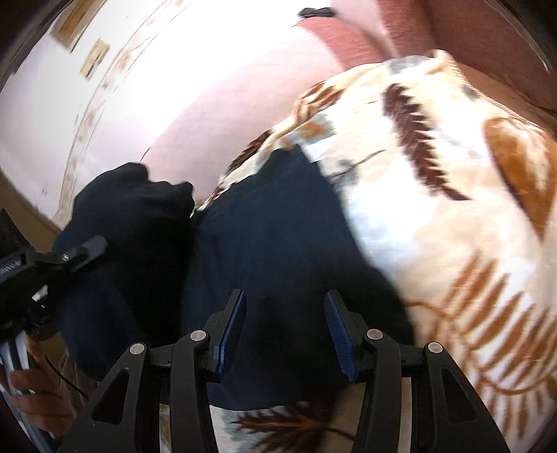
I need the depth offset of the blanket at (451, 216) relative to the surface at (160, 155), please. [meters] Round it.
about -0.31 meters

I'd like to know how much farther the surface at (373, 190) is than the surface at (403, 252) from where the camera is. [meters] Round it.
about 0.05 meters

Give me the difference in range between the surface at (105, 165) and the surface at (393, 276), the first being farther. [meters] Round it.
about 0.49 meters

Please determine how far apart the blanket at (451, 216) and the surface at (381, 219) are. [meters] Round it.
about 0.06 meters

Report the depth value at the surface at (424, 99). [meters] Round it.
about 0.16 meters

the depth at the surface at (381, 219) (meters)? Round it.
about 0.16 meters

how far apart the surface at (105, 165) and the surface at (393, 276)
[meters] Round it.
about 1.00 meters

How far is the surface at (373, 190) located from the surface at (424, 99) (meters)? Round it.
about 0.14 meters

